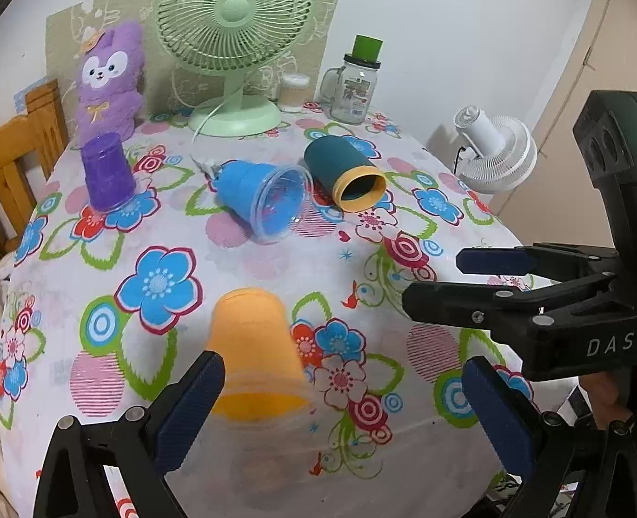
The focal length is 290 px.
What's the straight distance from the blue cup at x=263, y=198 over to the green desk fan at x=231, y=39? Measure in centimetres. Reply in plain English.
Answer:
I'd say 24.3 cm.
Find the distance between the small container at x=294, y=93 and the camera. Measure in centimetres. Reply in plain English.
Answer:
About 49.9 cm from the camera.
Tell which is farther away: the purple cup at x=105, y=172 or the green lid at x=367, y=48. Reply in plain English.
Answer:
The green lid is the more distant one.
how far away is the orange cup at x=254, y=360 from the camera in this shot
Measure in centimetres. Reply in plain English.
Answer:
It's about 14.1 cm away.
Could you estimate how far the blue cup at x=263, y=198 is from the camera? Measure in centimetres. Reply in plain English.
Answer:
About 23.7 cm.
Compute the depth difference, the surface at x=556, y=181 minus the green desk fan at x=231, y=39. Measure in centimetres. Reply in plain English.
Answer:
Looks like 59.7 cm.
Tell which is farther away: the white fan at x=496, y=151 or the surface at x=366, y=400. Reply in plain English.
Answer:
The white fan at x=496, y=151 is further away.
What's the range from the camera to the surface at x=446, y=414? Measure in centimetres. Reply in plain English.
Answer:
Depth: 19.3 cm.
